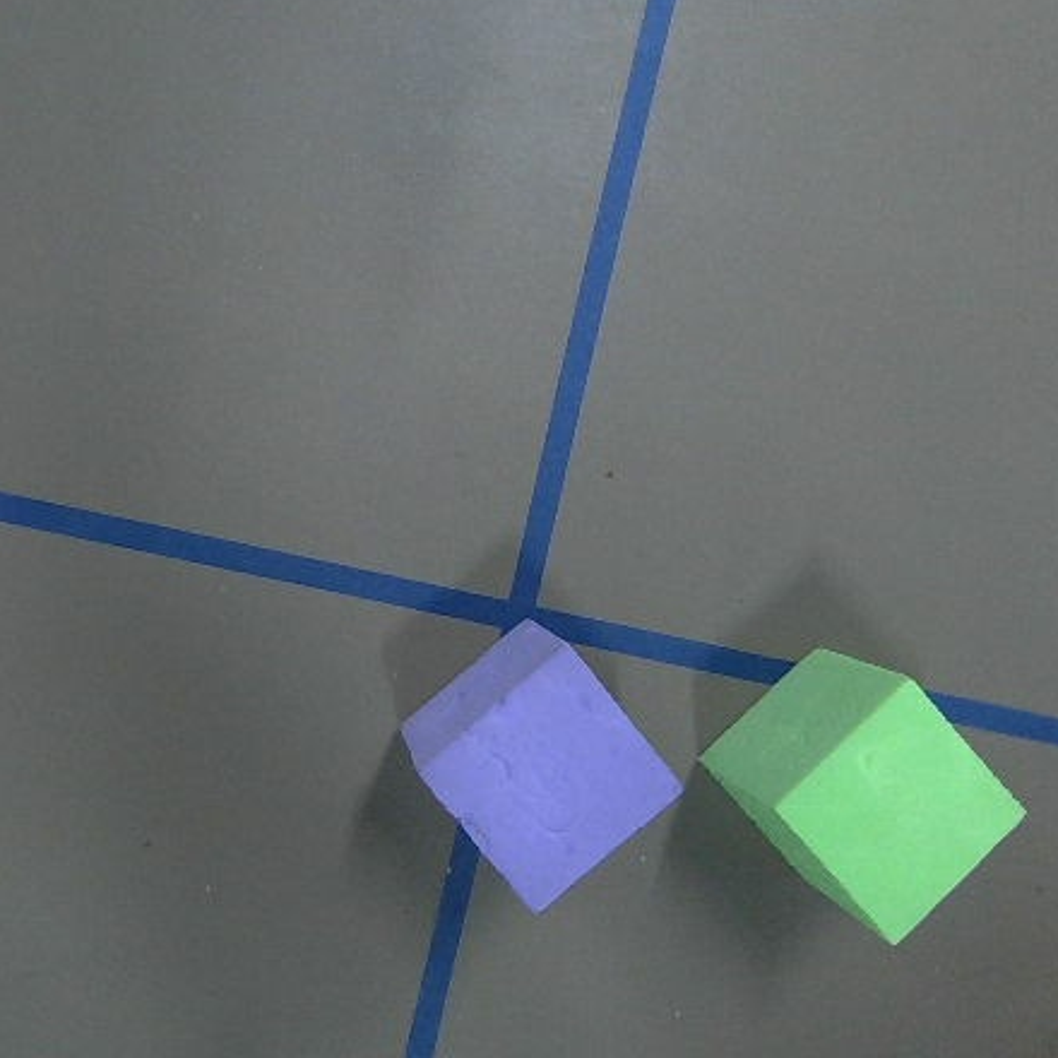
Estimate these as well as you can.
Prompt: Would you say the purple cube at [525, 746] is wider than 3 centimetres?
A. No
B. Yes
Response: B

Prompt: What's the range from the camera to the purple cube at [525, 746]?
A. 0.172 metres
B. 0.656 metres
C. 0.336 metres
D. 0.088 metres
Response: C

